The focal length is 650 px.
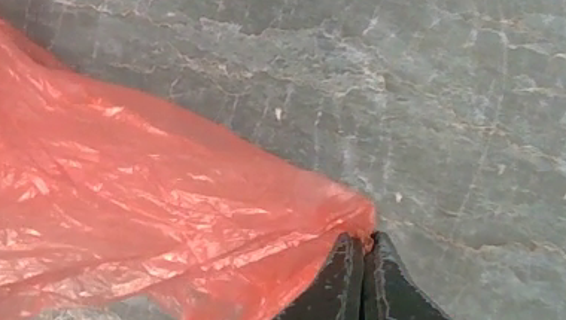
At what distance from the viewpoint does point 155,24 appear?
1.069ft

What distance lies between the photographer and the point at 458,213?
1.048ft

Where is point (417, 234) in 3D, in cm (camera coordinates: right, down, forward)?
(6.8, 3.7, 31.6)

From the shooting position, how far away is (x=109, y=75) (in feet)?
1.050

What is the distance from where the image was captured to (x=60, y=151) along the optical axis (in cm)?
23.1

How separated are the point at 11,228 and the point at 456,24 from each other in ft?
0.761

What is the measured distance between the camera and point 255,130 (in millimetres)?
320

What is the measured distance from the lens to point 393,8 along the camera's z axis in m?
0.336

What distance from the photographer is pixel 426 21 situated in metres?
0.336

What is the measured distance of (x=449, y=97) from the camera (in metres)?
0.330

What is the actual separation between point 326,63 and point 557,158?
13.3cm

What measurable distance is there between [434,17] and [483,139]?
0.070 meters

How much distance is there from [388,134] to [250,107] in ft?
0.228

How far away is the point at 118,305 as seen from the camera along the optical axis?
30.1cm

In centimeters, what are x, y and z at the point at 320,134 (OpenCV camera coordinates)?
(2.0, -1.3, 32.2)

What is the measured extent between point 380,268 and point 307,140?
0.209 meters

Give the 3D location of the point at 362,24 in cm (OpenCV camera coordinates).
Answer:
(4.2, -7.0, 33.3)

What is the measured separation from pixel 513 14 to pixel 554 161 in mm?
84
